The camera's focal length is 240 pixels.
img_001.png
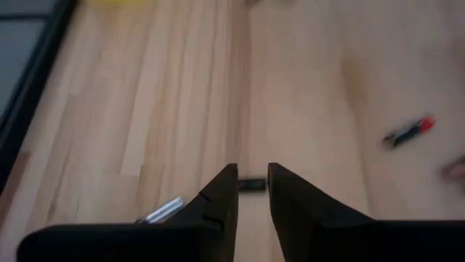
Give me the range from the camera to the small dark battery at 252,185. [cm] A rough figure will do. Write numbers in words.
twenty-two centimetres

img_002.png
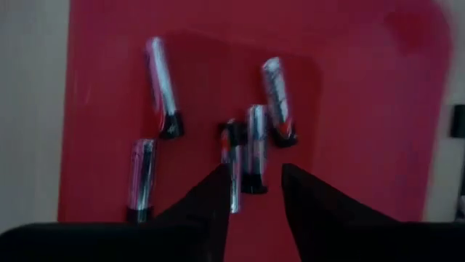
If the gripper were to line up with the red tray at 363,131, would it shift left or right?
right

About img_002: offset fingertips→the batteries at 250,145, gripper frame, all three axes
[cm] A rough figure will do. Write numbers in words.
left by zero centimetres, then up by zero centimetres, then forward by three centimetres

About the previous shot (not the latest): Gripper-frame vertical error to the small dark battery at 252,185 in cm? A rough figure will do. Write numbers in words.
down by seven centimetres

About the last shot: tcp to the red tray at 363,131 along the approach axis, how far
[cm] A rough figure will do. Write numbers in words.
five centimetres

